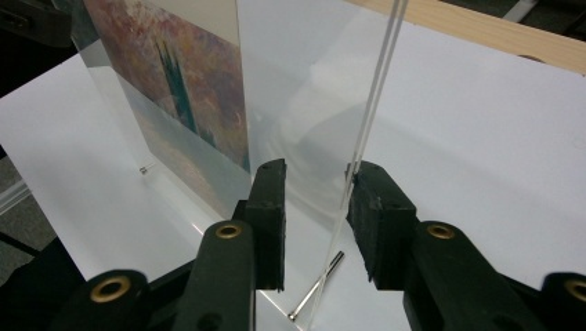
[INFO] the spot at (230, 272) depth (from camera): 0.059 meters
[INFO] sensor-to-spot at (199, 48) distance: 0.118 meters
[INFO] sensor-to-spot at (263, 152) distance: 0.138 meters
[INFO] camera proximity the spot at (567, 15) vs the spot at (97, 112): the spot at (97, 112)
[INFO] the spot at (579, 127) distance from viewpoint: 0.297 meters
